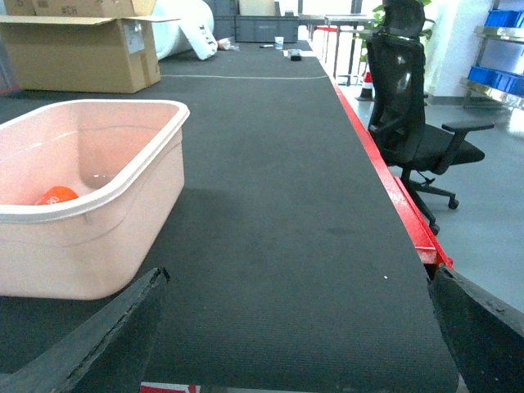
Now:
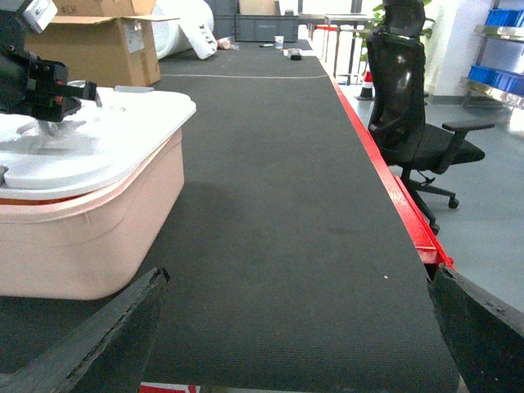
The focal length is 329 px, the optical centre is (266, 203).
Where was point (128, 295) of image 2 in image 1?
on the gripper
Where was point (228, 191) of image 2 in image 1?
[228, 191]
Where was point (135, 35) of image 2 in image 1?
[135, 36]
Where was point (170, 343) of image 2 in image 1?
[170, 343]
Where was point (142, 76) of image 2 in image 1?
[143, 77]
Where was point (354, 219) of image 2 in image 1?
[353, 219]
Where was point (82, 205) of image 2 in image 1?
[82, 205]
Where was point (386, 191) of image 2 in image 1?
[386, 192]
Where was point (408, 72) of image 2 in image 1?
[407, 73]
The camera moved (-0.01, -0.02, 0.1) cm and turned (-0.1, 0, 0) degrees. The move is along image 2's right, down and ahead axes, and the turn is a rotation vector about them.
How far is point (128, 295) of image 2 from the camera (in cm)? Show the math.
Match in image 1: it moves with the camera, so can't triangulate
Estimated depth ~ 8.7 cm
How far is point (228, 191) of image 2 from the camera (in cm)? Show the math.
Match in image 1: (228, 191)
Lens distortion: small
With the camera's turn undone = (228, 191) rotated by (0.1, 0, 0) degrees = (228, 190)
Parallax in y = 190 - 191 = -1 px, too small to triangulate
Estimated depth ~ 59.1 cm
